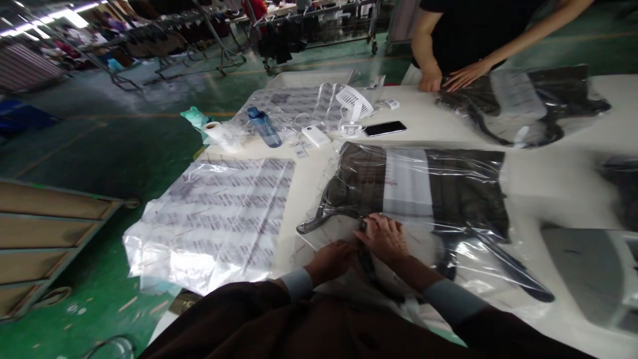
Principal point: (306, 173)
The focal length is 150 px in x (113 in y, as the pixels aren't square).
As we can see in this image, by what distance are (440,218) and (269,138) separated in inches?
26.07

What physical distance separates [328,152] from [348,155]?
0.119m

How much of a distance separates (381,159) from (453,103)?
526 millimetres

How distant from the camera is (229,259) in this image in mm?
445

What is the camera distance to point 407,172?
0.465m

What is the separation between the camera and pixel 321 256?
1.156ft

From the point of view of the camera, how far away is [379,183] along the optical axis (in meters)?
0.468

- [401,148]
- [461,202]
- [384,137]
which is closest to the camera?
[461,202]

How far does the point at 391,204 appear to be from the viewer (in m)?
0.425

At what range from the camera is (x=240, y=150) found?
72.4 centimetres

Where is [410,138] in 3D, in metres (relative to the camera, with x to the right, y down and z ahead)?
(0.404, -0.179, 0.601)

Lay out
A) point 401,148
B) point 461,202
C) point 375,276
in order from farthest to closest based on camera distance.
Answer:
point 401,148 > point 461,202 > point 375,276

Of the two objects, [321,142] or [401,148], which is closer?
[401,148]

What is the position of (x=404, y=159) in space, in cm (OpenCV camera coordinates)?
(31.1, -5.8, 49.1)

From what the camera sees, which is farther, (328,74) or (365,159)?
(328,74)

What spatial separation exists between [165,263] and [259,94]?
1.203m

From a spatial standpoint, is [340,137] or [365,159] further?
[340,137]

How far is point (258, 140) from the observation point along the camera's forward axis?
2.410ft

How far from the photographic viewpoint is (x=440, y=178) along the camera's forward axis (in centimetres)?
46.6

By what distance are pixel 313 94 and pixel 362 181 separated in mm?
781

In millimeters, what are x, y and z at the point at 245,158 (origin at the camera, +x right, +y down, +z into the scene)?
(-275, -87, 692)

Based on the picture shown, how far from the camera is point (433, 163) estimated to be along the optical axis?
1.542ft

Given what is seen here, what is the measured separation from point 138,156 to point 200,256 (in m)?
2.343
